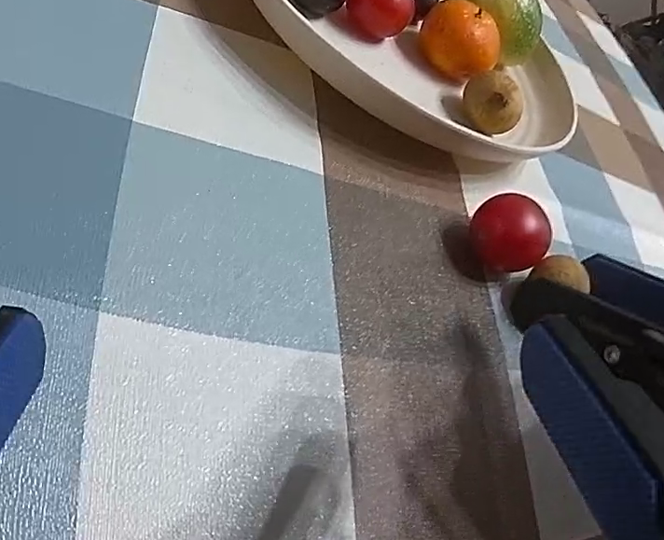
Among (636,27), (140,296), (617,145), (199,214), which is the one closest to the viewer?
(140,296)

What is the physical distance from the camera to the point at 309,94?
21.2 centimetres

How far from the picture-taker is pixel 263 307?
155 millimetres

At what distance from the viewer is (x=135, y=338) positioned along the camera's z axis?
0.432ft

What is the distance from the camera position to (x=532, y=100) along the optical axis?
0.29 m

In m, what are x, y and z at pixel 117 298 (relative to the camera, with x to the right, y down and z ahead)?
(-0.052, 0.008, 0.134)

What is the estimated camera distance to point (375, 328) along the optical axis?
0.559ft

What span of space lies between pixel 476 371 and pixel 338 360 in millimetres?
51

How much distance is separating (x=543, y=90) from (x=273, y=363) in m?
0.23

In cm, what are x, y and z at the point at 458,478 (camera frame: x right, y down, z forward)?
(3.7, 6.2, 15.8)

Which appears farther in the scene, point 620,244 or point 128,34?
point 620,244

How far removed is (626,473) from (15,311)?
0.11 m

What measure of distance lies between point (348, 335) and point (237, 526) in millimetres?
64

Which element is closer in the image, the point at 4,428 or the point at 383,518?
the point at 4,428

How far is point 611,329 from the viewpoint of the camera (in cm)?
15.7

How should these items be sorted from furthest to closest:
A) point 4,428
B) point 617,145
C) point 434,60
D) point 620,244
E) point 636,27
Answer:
point 636,27 > point 617,145 > point 620,244 > point 434,60 > point 4,428

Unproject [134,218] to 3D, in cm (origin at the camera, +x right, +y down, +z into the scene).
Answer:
(-5.3, -1.3, 14.7)

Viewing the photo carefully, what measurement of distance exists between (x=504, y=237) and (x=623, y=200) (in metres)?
0.17

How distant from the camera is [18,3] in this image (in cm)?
16.0

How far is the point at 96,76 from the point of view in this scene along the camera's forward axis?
0.536ft

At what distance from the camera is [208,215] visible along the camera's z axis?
160 millimetres

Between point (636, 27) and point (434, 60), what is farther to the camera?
point (636, 27)

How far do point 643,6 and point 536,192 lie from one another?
2.16 meters
